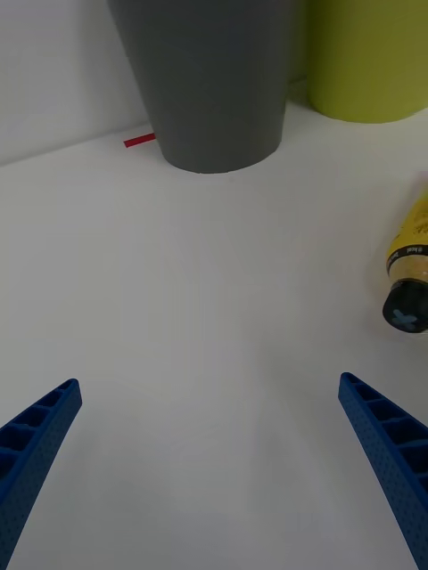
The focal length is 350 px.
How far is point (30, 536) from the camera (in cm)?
20.2
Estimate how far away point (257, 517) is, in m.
0.193
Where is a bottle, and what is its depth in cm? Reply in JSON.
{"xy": [407, 260], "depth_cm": 23.9}
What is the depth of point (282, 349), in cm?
25.5
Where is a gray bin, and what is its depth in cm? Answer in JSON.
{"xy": [205, 85], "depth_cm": 32.3}
